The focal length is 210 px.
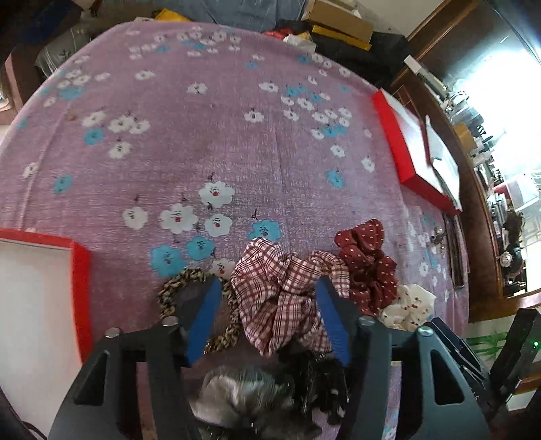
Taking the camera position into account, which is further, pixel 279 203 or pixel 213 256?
pixel 279 203

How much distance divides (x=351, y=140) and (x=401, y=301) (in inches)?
8.51

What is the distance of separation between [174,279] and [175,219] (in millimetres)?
44

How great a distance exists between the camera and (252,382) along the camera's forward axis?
0.098 m

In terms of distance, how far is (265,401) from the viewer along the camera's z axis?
0.292ft

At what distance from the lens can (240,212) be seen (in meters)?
0.165

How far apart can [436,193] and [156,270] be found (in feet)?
1.362

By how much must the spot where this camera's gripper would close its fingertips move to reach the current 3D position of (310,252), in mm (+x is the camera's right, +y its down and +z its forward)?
(36, -12, 47)

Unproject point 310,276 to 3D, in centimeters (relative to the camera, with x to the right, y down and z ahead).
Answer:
(2.7, 3.2, 13.1)

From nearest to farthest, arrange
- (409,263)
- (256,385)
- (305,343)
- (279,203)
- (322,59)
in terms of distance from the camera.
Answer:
(256,385)
(305,343)
(279,203)
(409,263)
(322,59)

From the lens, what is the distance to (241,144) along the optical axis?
0.187 metres

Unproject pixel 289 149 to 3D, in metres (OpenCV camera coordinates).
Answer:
(0.021, -0.079, 0.207)

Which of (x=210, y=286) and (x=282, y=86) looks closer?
(x=210, y=286)

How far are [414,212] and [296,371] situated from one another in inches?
11.17

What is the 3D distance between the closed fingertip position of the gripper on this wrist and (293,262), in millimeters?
20

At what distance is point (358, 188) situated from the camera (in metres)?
0.229

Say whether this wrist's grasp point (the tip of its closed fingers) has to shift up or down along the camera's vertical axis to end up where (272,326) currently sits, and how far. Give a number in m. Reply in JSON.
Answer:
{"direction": "down", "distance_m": 0.026}

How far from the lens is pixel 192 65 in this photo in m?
0.202

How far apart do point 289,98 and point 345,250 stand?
0.211 meters

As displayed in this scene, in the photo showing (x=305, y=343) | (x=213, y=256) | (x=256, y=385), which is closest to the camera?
(x=256, y=385)

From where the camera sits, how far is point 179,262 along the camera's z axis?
0.136 metres

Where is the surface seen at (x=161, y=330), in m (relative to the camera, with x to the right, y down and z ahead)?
(-0.042, 0.041, 0.065)

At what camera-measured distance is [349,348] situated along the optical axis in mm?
63

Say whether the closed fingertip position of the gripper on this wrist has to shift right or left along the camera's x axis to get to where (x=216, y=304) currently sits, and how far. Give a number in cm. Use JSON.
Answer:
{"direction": "left", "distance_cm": 2.7}

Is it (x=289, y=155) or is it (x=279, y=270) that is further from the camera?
(x=289, y=155)

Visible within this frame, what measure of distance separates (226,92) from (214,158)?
10.3 cm

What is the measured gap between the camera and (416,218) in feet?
0.876
